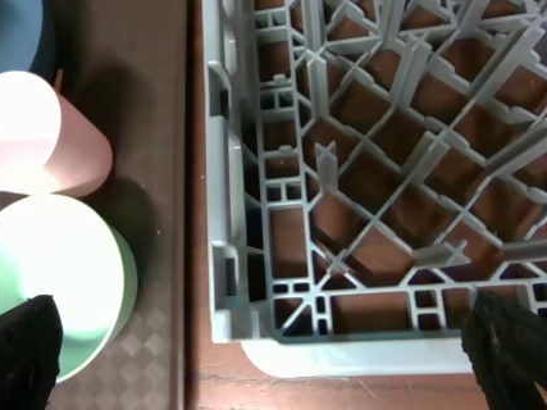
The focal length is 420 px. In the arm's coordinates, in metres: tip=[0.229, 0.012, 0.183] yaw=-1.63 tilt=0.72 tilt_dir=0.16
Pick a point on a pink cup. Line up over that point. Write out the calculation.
Pink cup: at (31, 149)
Spot straight below the gripper: (309, 305)
Gap right in the picture ≈ -0.185 m
Gap up in the picture ≈ 0.103 m
Picture right, in the arm's axes = (cos(yaw), sin(yaw)) = (cos(-1.63), sin(-1.63)) = (-0.059, -0.998)
Picture up, in the arm's axes = (-sin(yaw), cos(yaw)) = (0.998, -0.059)
Move = gap right * picture right + gap up * picture up = -0.185 * (-0.059, -0.998) + 0.103 * (0.998, -0.059) = (0.114, 0.179) m
Target = tip + move = (0.229, 0.012) + (0.114, 0.179) = (0.343, 0.191) m
Length of the move = sqrt(0.114^2 + 0.179^2) = 0.212 m
Already lined up (within 0.02 m)? 0.212 >= 0.02, so no
